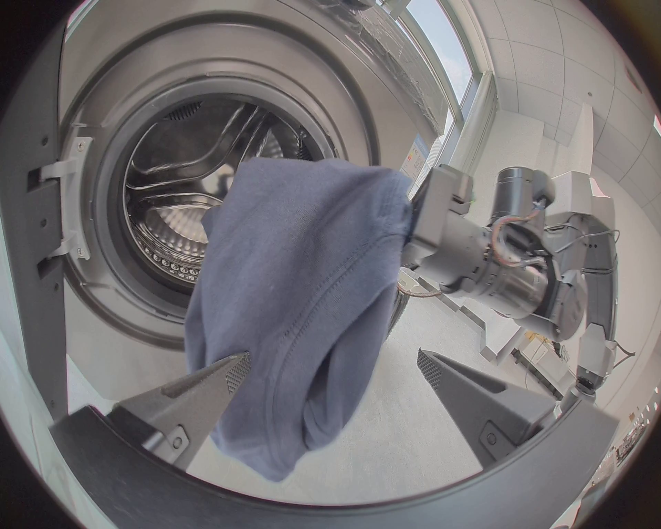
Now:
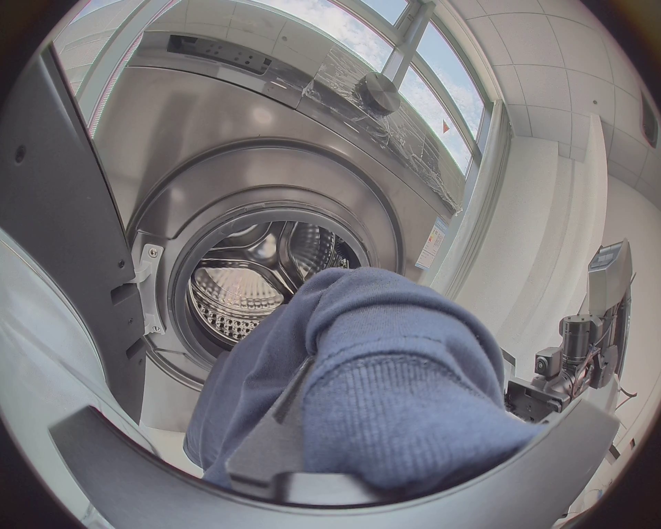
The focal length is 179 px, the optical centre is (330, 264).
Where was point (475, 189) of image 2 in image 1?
[455, 152]
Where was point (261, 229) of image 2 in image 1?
[218, 156]
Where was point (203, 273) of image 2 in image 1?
[156, 217]
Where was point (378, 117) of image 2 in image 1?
[351, 9]
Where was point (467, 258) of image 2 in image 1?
hidden
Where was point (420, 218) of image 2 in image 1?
[398, 127]
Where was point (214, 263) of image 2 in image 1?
[166, 201]
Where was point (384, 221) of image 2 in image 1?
[355, 118]
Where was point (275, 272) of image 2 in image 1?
hidden
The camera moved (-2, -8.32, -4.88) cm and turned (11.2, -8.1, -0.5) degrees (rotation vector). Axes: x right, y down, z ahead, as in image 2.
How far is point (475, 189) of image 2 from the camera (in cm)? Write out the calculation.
In image 1: (455, 152)
Lens distortion: too large to triangulate
Depth by eye ≈ 146.3 cm
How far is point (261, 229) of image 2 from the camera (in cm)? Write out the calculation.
In image 1: (218, 156)
Lens distortion: too large to triangulate
Depth by eye ≈ 45.6 cm
